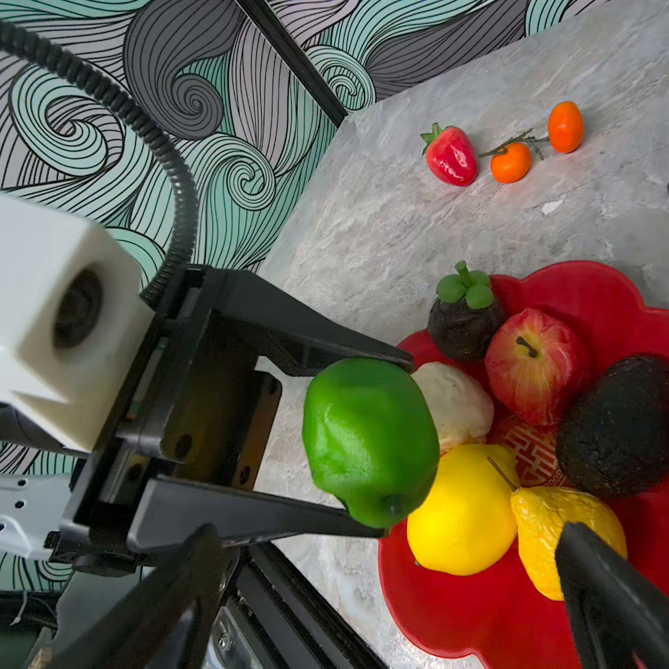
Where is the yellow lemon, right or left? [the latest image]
right
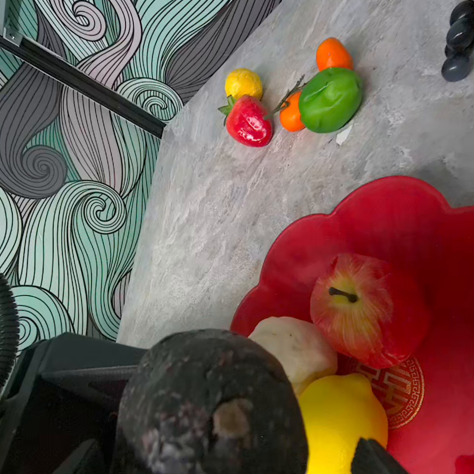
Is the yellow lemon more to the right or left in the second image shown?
right
